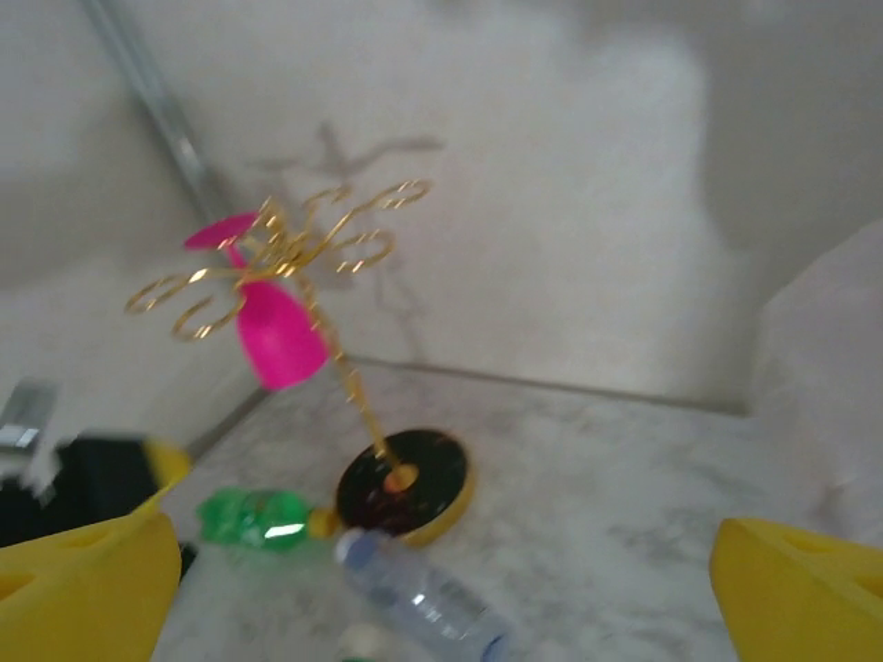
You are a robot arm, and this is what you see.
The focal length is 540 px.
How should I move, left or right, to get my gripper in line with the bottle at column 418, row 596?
left
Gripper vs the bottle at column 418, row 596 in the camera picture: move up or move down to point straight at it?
down
